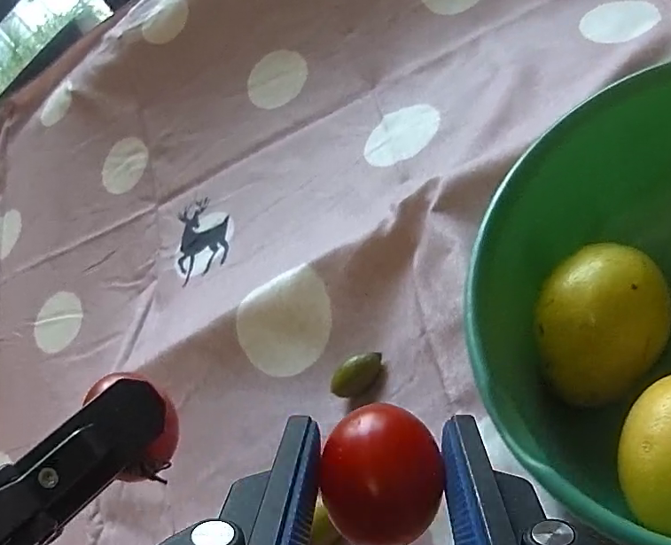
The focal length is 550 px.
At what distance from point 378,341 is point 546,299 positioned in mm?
117

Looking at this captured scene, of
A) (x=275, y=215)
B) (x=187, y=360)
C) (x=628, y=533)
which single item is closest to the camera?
(x=628, y=533)

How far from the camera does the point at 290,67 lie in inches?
20.87

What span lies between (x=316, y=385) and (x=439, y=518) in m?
0.121

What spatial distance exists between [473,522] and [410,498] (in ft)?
0.074

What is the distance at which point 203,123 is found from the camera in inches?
21.93

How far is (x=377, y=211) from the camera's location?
37.0cm

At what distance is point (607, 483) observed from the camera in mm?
169

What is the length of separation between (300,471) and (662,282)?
0.516 feet

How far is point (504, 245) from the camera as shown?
202 millimetres

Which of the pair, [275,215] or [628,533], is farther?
[275,215]

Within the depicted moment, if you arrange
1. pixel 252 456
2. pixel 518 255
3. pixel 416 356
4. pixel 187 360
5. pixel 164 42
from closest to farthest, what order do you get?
1. pixel 518 255
2. pixel 416 356
3. pixel 252 456
4. pixel 187 360
5. pixel 164 42

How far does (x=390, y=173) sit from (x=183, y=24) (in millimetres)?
357

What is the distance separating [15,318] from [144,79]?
1.023 feet

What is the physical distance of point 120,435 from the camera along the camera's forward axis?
0.408ft

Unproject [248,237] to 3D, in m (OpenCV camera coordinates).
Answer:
(-0.072, -0.029, 0.450)

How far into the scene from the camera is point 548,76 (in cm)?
35.5

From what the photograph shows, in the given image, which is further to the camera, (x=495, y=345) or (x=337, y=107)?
(x=337, y=107)

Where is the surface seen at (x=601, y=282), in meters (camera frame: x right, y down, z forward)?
(0.095, 0.003, 0.179)

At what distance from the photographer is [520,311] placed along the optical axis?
200mm

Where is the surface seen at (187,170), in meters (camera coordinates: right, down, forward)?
(-0.154, -0.105, 0.547)

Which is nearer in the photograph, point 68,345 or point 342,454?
point 342,454

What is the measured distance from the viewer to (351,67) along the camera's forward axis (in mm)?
501
